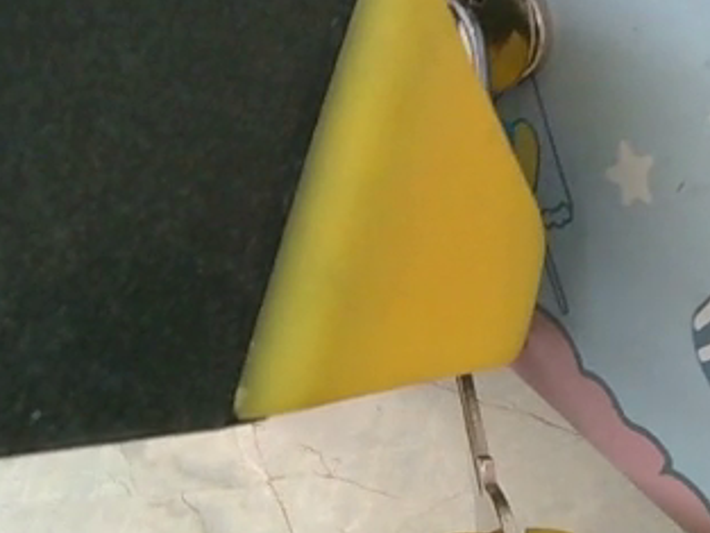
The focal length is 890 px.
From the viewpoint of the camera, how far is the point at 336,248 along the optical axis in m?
0.06

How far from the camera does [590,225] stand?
0.336 ft

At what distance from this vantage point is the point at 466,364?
77mm

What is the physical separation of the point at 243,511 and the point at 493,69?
5.16 inches

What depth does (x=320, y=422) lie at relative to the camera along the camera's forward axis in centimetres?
20.9

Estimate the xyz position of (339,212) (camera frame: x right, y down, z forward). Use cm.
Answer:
(-0.1, -0.4, 6.0)

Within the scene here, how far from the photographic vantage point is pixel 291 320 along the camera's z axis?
5.8 centimetres

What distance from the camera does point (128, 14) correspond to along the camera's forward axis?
5.4 cm

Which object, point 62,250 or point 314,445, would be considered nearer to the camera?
point 62,250

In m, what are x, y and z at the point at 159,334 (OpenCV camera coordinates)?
(-0.011, 0.004, 0.055)

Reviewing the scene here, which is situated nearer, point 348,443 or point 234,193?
point 234,193

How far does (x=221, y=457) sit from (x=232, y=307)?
0.16 meters

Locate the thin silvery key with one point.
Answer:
[482,450]

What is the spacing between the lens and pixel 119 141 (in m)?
0.05

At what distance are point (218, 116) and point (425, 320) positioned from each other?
0.076 ft

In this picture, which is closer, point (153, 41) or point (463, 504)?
point (153, 41)

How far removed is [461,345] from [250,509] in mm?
140

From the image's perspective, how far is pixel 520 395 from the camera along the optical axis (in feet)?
0.64
